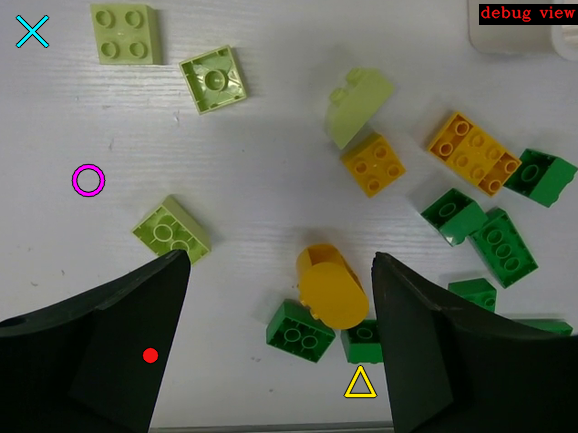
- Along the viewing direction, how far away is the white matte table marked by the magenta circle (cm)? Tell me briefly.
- Looks like 25.2 centimeters.
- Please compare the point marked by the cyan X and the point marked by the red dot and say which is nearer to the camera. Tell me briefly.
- The point marked by the red dot is closer.
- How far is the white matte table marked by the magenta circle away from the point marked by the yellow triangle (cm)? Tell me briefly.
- Approximately 28.9 centimeters.
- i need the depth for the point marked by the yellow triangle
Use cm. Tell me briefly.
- Somewhere near 33.5 centimeters.
